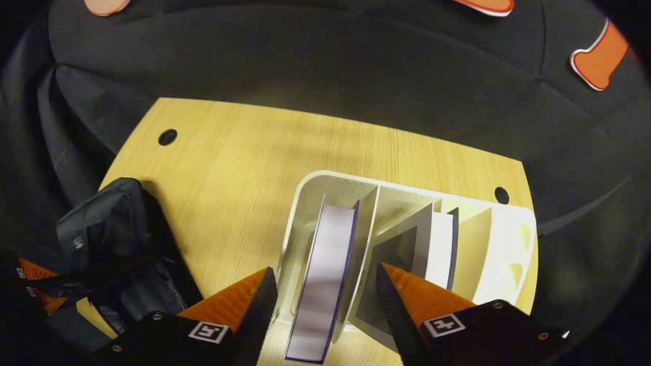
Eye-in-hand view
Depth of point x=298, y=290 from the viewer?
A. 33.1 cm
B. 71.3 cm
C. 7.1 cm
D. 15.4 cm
A.
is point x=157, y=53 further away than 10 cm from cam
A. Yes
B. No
A.
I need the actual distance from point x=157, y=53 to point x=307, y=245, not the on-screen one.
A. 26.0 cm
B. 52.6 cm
B.
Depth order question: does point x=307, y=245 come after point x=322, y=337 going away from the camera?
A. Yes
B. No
A.
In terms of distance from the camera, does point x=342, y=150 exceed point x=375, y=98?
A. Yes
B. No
A.
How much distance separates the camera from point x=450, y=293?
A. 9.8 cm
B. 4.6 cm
A.
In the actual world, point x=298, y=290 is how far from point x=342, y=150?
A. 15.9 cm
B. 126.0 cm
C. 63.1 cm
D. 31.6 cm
D.
